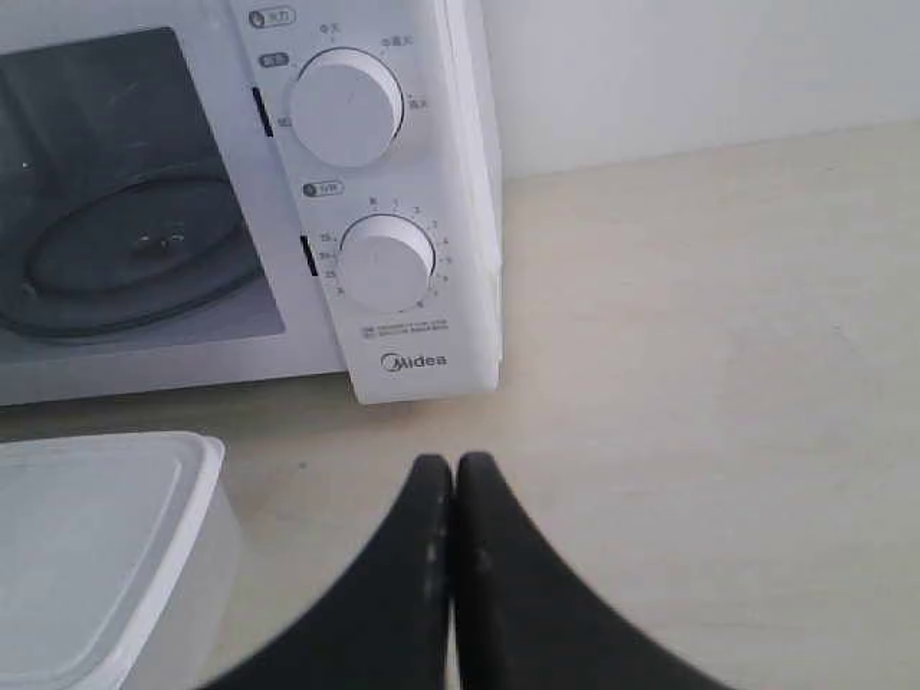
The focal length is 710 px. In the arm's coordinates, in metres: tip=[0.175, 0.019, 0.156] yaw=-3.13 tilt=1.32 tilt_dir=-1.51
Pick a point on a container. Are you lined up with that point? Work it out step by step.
Container: pixel (86, 552)
Where the gripper would land if lowered vertically: below the image
Error right in the image: about -0.176 m
Error up in the image: about 0.106 m
Image right, in the arm's axes = (cos(yaw), sin(yaw)) = (cos(-3.13), sin(-3.13)) = (-1.000, -0.012)
Image up, in the arm's axes = (-sin(yaw), cos(yaw)) = (0.012, -1.000)
Move = error right * image right + error up * image up = -0.176 * (-1.000, -0.012) + 0.106 * (0.012, -1.000) = (0.177, -0.104) m
Target = tip + move = (0.175, 0.019) + (0.177, -0.104) = (0.352, -0.085) m
Length of the move = sqrt(0.177^2 + (-0.104)^2) = 0.205 m
Lined up (within 0.02 m)? 0.205 >= 0.02, so no
